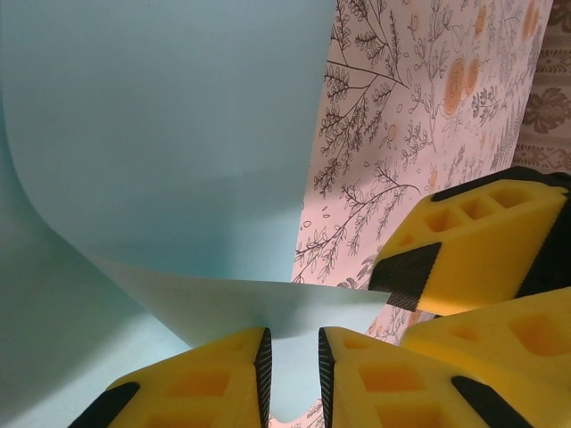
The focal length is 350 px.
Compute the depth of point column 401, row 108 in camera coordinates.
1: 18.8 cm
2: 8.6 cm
1: 18.8 cm

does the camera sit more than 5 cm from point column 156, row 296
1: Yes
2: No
1: Yes

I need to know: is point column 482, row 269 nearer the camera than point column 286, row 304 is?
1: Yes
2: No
2: No

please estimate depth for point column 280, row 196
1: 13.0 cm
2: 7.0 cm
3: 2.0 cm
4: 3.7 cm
1: 13.0 cm

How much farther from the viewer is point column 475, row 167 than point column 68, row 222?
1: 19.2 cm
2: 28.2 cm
2: 28.2 cm

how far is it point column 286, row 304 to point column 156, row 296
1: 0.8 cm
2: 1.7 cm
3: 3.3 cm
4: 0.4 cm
3: 3.3 cm

